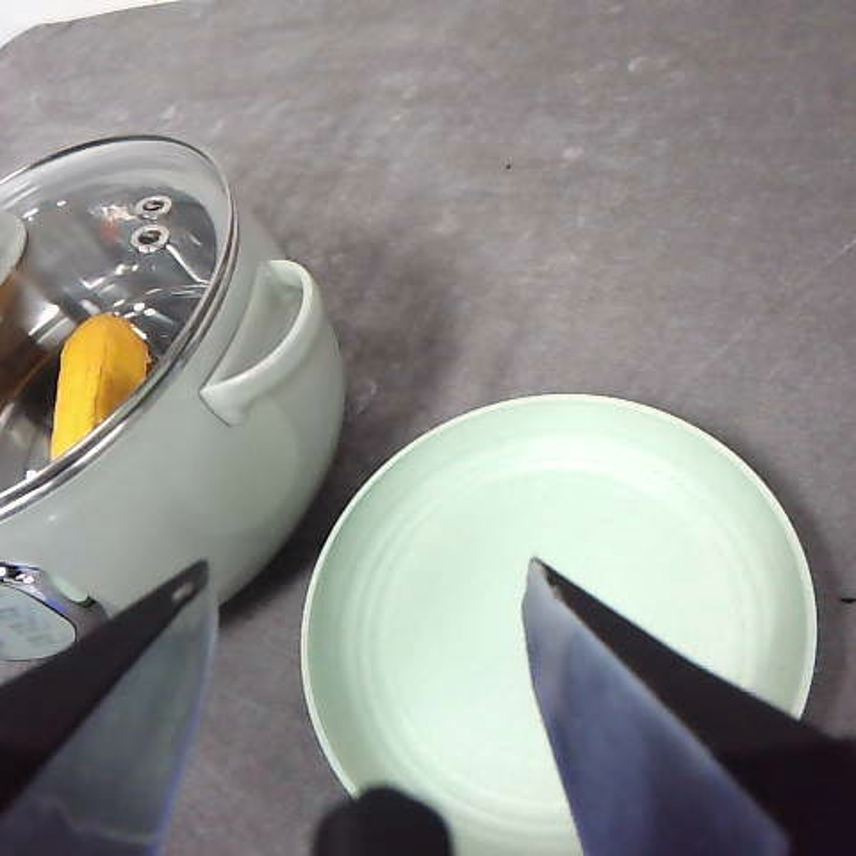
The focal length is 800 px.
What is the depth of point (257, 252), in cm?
34.7
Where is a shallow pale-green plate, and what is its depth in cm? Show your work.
Location: (678, 535)
Opposite edges: (327, 756), (760, 480)
Apparent size = sqrt((760 - 327)^2 + (756 - 480)^2) = 513 px
Physical size: about 19.8 cm
Distance from the camera = focal length * physical size / apparent size = 800 * 19.8 / 513 = 30.9 cm
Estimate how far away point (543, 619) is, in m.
0.119
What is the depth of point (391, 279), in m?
0.494
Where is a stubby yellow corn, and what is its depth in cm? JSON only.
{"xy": [98, 378], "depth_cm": 40.9}
